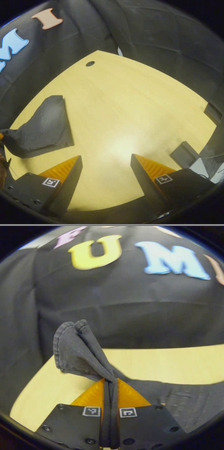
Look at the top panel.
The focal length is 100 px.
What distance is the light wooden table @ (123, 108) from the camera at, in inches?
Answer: The depth of the light wooden table @ (123, 108) is 9.6 inches.
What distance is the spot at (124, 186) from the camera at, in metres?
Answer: The camera sees the spot at (124, 186) at a depth of 0.157 metres.
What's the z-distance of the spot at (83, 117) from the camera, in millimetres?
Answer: From where the picture was taken, the spot at (83, 117) is about 258 millimetres away.
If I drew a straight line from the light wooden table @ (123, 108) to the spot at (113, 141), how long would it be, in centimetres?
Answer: The real-world distance between the light wooden table @ (123, 108) and the spot at (113, 141) is approximately 9.7 centimetres.
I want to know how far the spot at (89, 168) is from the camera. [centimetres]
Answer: Measured from the camera, the spot at (89, 168) is 19.4 centimetres away.
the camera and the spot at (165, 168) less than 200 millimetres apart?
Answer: yep
